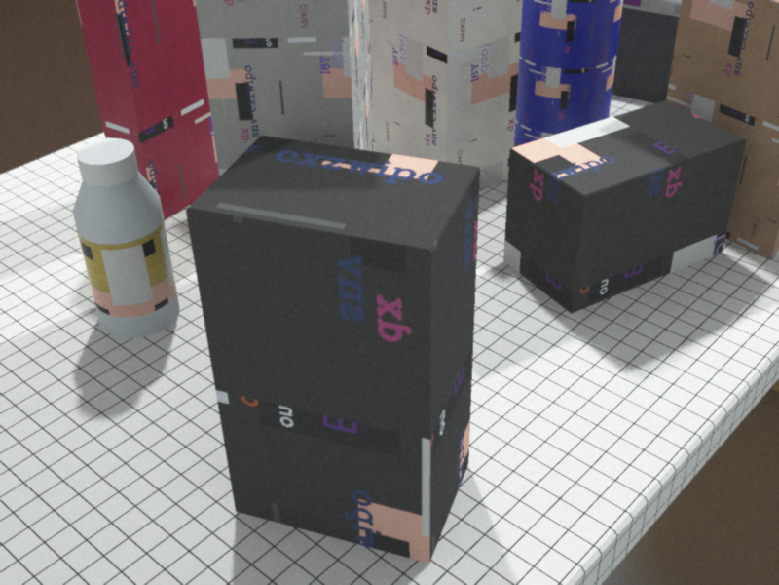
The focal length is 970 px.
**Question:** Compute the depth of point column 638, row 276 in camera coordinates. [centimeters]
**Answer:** About 58 cm

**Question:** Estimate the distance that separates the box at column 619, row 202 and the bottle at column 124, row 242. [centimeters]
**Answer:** About 27 cm

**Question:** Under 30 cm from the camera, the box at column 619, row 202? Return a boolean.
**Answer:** False

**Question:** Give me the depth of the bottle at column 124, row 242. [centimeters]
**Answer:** About 52 cm

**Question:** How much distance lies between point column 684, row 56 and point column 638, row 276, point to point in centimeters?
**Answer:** About 14 cm

